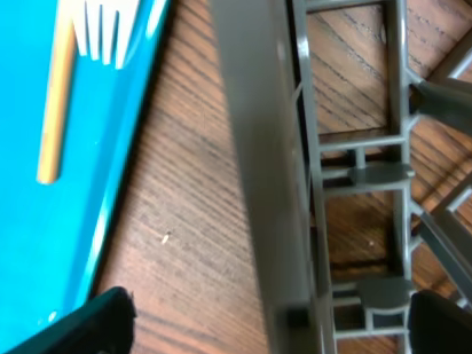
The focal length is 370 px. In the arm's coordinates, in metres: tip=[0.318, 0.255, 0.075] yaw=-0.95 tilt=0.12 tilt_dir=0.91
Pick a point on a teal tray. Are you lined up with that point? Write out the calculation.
Teal tray: pixel (7, 236)
Spot straight below the gripper: (277, 194)
Gap right in the image ≈ -0.135 m
Gap up in the image ≈ -0.026 m
Image right, in the arm's axes = (cos(yaw), sin(yaw)) = (cos(-0.95), sin(-0.95)) = (0.582, -0.813)
Image up, in the arm's axes = (-sin(yaw), cos(yaw)) = (0.813, 0.582)
Move = gap right × image right + gap up × image up = -0.135 × (0.582, -0.813) + (-0.026) × (0.813, 0.582) = (-0.100, 0.095) m
Goal = tip + move = (0.318, 0.255) + (-0.100, 0.095) = (0.218, 0.350) m
Length of the move = √((-0.100)² + 0.095²) = 0.138 m
Lined up (within 0.02 m)? 0.138 ≥ 0.02, so no
